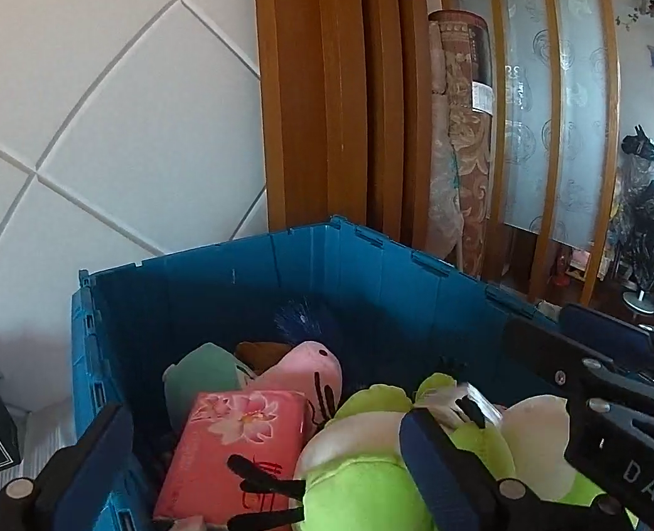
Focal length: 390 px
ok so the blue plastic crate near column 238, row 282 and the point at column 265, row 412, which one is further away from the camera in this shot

blue plastic crate near column 238, row 282

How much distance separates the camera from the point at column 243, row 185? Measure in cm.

78.3

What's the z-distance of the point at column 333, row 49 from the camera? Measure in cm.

60.9

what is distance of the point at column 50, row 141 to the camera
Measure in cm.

49.0

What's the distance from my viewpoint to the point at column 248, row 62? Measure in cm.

68.0

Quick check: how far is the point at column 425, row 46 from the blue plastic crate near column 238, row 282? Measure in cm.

60.9

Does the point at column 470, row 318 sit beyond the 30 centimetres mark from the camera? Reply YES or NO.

YES

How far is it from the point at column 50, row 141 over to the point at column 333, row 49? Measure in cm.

50.6

